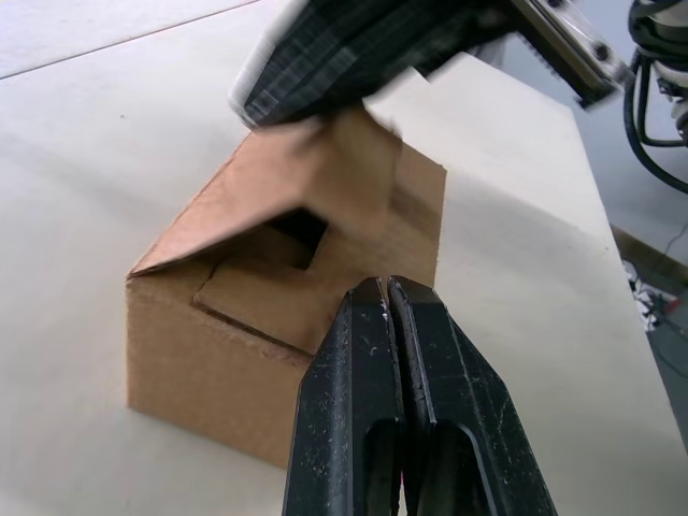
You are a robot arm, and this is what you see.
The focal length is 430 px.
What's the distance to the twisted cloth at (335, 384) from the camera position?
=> No twisted cloth in this image
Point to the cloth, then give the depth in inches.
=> Can't see any cloth
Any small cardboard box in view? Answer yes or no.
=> Yes
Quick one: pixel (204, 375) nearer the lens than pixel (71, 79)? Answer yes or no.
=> Yes
